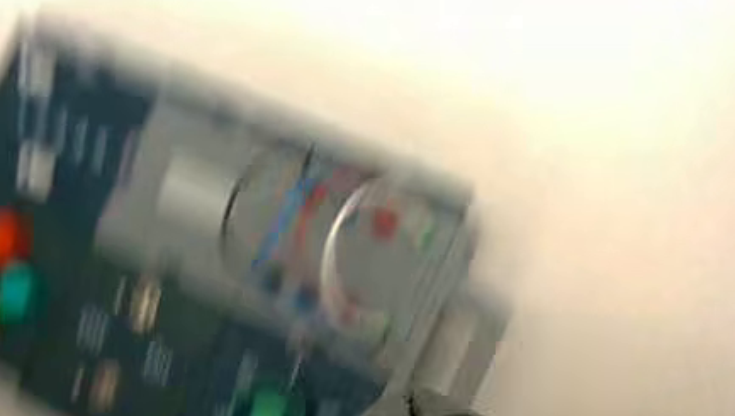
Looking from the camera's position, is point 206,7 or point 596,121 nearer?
point 596,121

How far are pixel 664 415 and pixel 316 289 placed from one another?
234 mm

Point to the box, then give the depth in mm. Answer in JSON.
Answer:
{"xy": [162, 303], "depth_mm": 429}

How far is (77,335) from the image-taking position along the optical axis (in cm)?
43.2

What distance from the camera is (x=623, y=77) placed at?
20.11 inches

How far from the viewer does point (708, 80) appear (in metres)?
0.503

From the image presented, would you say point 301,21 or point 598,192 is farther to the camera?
point 301,21

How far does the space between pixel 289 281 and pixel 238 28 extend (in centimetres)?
23.1

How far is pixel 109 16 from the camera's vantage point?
0.578 meters

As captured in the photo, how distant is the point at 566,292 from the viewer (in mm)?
474

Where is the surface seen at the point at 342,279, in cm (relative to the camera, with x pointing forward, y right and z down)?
(41.8, -1.5, 4.2)

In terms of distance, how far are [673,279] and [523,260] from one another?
96 mm

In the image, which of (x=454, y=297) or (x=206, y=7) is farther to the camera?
(x=206, y=7)

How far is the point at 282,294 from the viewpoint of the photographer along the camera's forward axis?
0.420 metres

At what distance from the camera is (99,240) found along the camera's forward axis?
1.462ft

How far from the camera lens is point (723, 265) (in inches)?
18.34

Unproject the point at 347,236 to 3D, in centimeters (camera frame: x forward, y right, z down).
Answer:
(42.4, -1.2, 1.8)

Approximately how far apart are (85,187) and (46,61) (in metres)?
0.093
